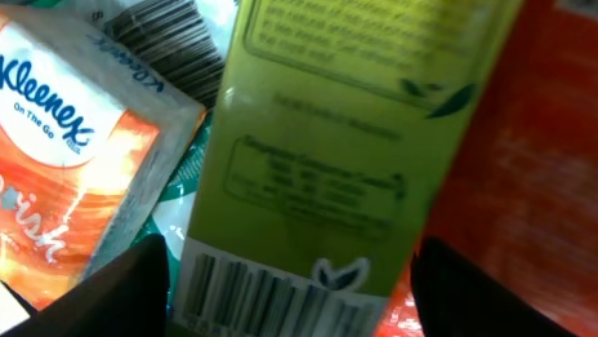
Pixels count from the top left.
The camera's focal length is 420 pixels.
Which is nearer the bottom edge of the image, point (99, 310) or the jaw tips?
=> point (99, 310)
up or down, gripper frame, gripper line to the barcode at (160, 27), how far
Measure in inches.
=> 1.6 inches up
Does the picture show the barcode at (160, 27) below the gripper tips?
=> no
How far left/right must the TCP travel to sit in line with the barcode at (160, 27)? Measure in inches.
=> 1.4 inches left
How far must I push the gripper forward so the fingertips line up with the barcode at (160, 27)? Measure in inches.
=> roughly 1.7 inches
